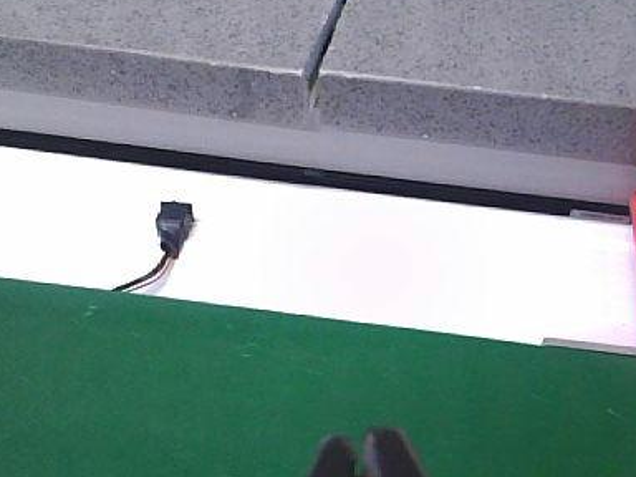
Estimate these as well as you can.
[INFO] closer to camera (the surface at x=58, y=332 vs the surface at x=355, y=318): The surface at x=58, y=332.
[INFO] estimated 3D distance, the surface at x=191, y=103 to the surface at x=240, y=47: 0.048 meters.
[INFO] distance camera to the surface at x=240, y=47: 0.517 meters.
